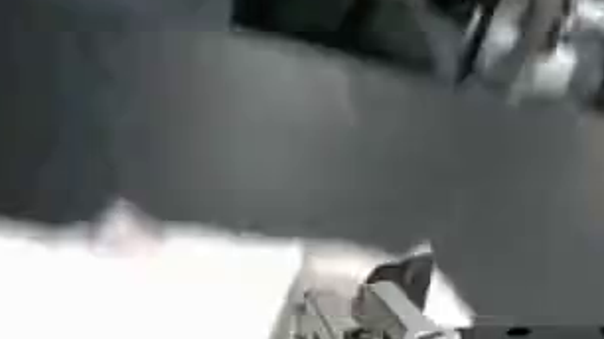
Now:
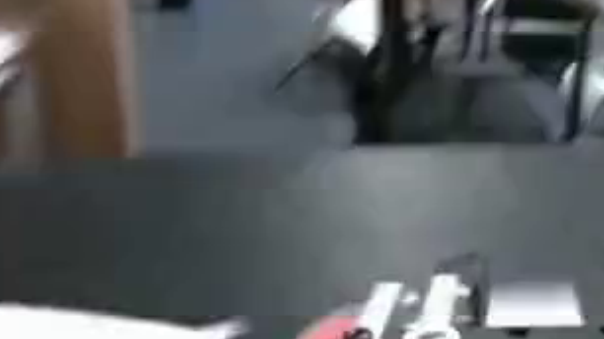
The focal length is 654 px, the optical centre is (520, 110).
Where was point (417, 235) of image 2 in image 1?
[237, 134]
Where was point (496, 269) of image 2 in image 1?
[314, 191]
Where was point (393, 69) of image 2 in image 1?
out of view
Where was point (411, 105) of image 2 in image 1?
[301, 3]
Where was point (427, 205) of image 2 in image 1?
[261, 105]
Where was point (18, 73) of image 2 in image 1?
out of view
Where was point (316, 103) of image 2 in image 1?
out of view
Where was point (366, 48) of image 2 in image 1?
out of view
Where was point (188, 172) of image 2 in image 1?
out of view
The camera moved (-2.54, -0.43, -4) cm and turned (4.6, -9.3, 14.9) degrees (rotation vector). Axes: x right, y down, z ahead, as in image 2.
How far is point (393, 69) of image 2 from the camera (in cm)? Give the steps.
In image 1: out of view, so can't triangulate
Depth: about 168.3 cm
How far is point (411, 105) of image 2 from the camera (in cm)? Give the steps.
In image 1: (301, 3)
Lens distortion: small
Corrected for the turn = (301, 3) rotated by (-4.6, 9.3, -14.9) degrees = (402, 103)
Parallax in x = 402 - 411 = -9 px, too small to triangulate
Depth: about 166.2 cm
